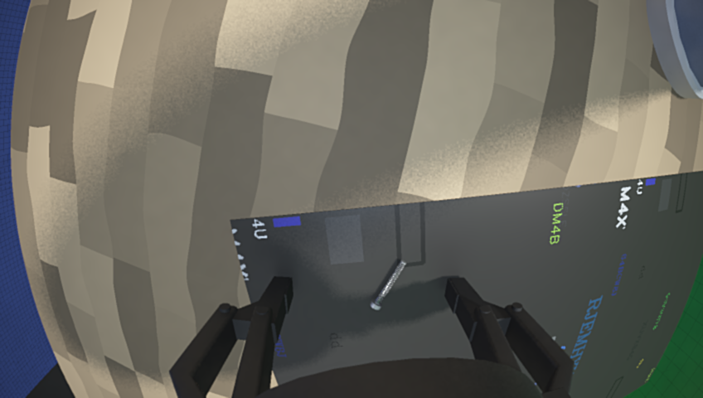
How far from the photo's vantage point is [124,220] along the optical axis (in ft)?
0.43

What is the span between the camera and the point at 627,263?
0.14 meters

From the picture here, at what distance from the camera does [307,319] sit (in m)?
0.14

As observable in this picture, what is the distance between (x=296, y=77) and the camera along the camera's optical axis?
115 millimetres

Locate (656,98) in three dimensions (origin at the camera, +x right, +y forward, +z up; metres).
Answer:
(0.191, 0.114, 0.063)

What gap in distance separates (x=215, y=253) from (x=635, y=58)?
0.26 metres

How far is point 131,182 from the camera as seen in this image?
125 millimetres

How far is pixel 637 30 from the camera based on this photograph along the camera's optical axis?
0.339 feet

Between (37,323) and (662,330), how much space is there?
877 millimetres

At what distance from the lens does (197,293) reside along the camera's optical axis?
140mm

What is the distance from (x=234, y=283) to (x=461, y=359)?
4.80 inches

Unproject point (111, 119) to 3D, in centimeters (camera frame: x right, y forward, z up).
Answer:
(-12.1, 11.6, 4.0)

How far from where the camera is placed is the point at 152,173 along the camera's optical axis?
0.407 feet
